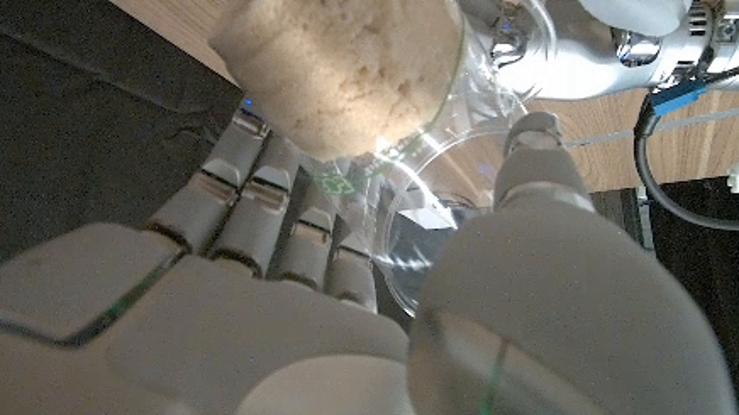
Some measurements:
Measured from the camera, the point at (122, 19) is 40.0 cm away.
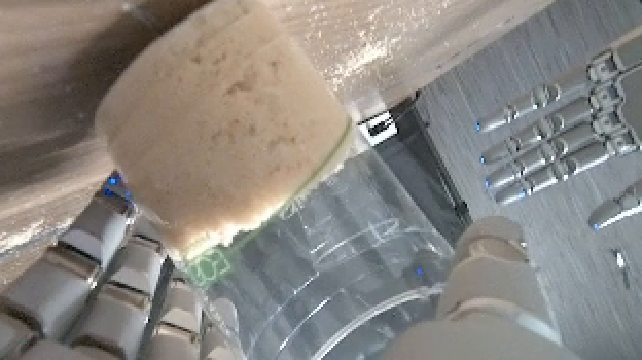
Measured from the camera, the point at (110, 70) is 13.6 cm away.
